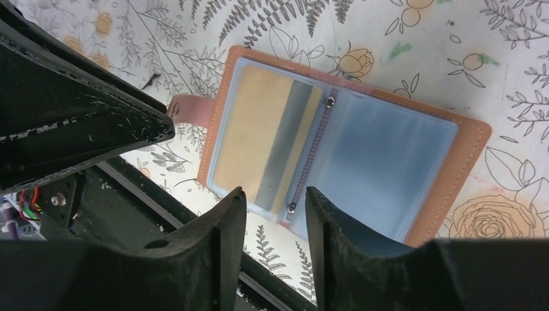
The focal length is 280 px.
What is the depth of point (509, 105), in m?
0.136
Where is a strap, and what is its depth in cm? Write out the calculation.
Location: (191, 108)
Edge pixels: (189, 122), (193, 95)
Size in pixels = √((193 - 189)² + (122 - 95)²) = 27 px
True size ≈ 2.1 cm
Distance = focal length · true size / size in pixels = 280 · 2.1 / 27 = 21.8 cm
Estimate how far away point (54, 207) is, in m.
0.302
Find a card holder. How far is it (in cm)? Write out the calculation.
Location: (307, 129)
Edge pixels: (210, 122), (454, 199)
Size in pixels = √((454 - 210)² + (199 - 122)²) = 256 px
True size ≈ 16.1 cm
Distance = focal length · true size / size in pixels = 280 · 16.1 / 256 = 17.6 cm
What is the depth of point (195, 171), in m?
0.222
